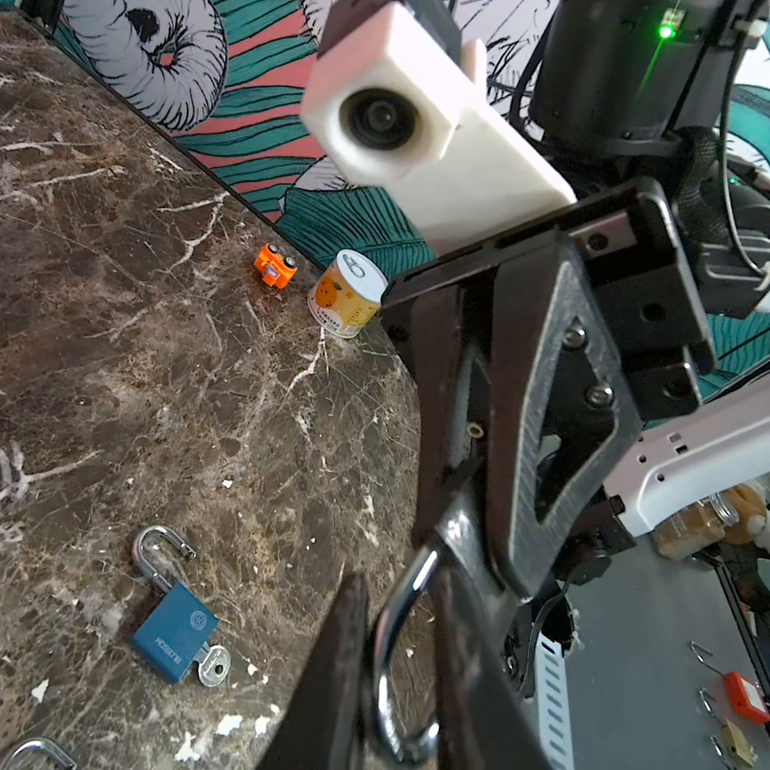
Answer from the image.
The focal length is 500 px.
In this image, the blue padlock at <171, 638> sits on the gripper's left.
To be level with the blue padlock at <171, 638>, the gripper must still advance 11.5 cm.
